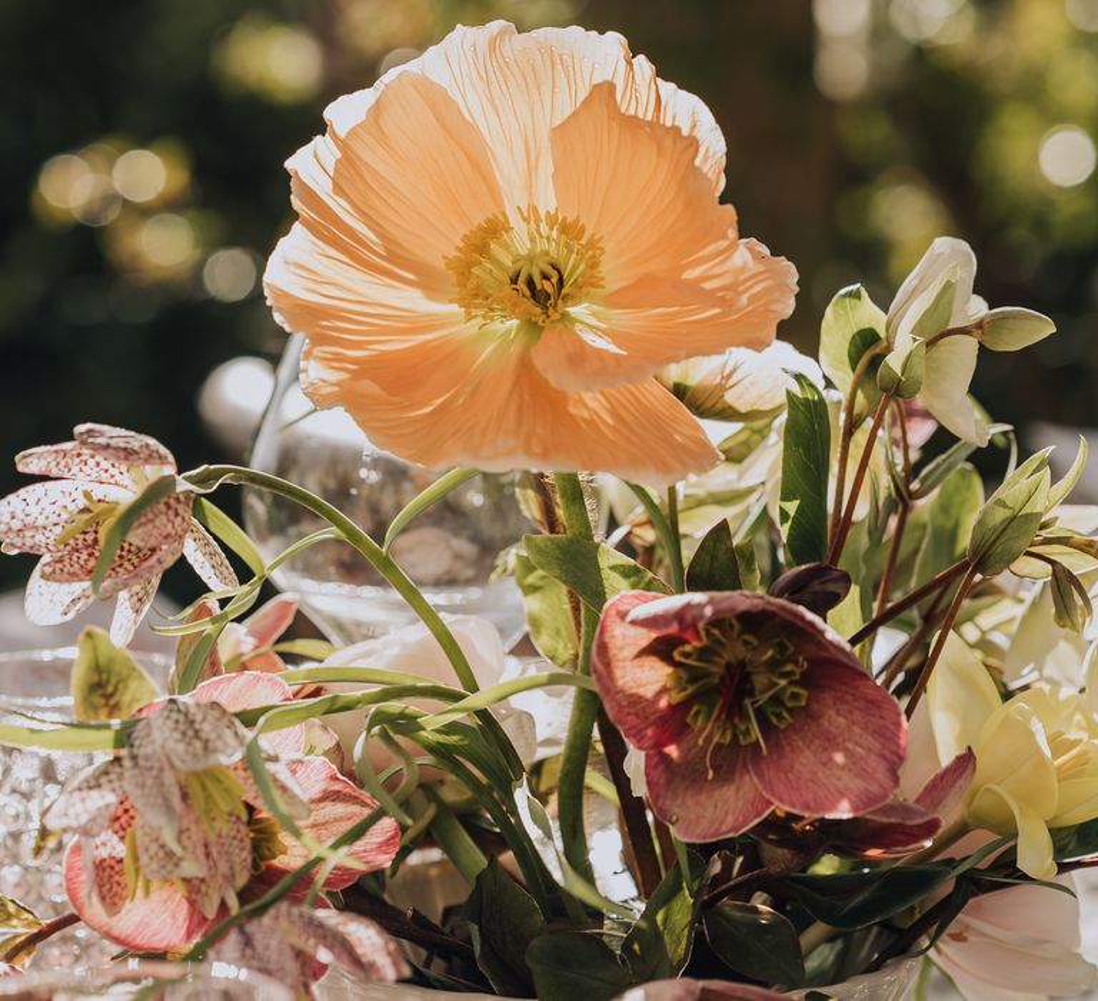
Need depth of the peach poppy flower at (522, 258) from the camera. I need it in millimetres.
approx. 453 mm

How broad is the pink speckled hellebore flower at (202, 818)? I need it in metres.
approx. 0.052 m

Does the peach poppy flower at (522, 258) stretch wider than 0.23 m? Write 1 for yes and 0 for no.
0

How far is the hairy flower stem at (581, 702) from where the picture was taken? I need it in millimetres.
approx. 452 mm

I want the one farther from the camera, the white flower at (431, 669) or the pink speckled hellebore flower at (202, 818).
the white flower

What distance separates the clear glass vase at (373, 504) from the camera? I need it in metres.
approx. 0.681 m

